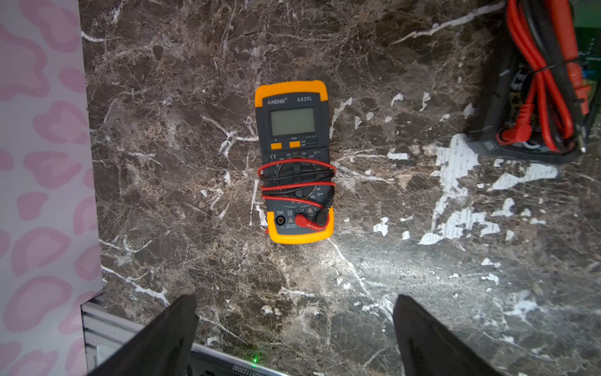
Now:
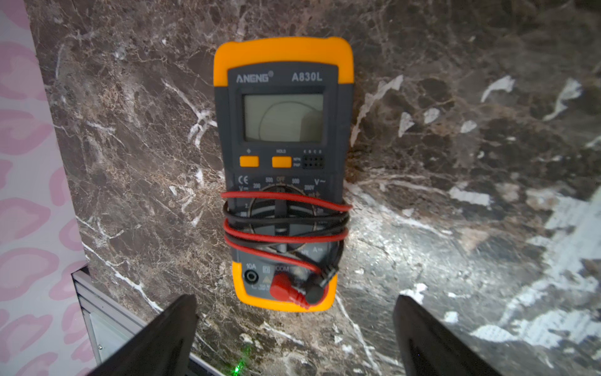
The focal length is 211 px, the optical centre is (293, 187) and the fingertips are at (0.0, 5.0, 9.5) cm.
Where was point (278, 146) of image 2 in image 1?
[292, 136]
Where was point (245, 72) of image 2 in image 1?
[272, 99]
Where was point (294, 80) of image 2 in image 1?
[298, 101]
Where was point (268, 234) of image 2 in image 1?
[290, 185]
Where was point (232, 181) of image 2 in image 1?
[266, 159]
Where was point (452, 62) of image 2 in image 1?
[374, 89]
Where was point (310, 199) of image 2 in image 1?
[313, 160]
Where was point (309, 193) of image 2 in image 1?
[311, 159]
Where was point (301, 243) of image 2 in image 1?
[310, 187]
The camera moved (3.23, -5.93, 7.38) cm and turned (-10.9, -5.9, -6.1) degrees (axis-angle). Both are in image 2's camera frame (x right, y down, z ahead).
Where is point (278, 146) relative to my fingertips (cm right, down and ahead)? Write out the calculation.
In image 1: (292, 136)
Lens distortion: small
Corrected for the turn = (292, 136) rotated by (10.9, 5.9, 6.1) degrees = (323, 92)
Parallax in y = 92 − 146 = -54 px
Pixels from centre = 92 − 187 = -95 px
Depth = (focal length × move down − pixels from centre × move ahead) ÷ parallax = (211 × (-5.93) − (-95) × 7.38) ÷ (-54) = (-1251.23 − (-701.1)) ÷ (-54) = -550.13 ÷ (-54) = 10.2 cm
Right of the camera = (x − centre x) × depth ÷ focal length = (278 − 293) × 10.2 ÷ 211 = -0.7 cm
Down from the camera = (y − centre y) × depth ÷ focal length = (146 − 187) × 10.2 ÷ 211 = -2.0 cm
Offset = (right, down, depth) − fingertips = (-0.7, -2.0, 10.2) − (0.0, 5.0, 9.5) = (-0.7, -7.0, 0.7) cm
Would the fingertips close on that exact spot? no
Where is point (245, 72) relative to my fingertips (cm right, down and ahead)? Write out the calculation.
In image 1: (272, 99)
Lens distortion: small
Corrected for the turn = (272, 99) rotated by (10.9, 5.9, 6.1) degrees = (305, 47)
Parallax in x = 305 − 245 = 60 px
Pixels from centre = 305 − 293 = 12 px
Depth = (focal length × move right − pixels from centre × move ahead) ÷ parallax = (211 × 3.23 − 12 × 7.38) ÷ 60 = (681.53 − 88.56) ÷ 60 = 592.97 ÷ 60 = 9.9 cm
Right of the camera ≈ -2.2 cm
Down from the camera ≈ -5.0 cm
Offset = (right, down, depth) − fingertips = (-2.2, -5.0, 9.9) − (0.0, 5.0, 9.5) = (-2.2, -10.0, 0.4) cm
Would the fingertips close on that exact spot? no
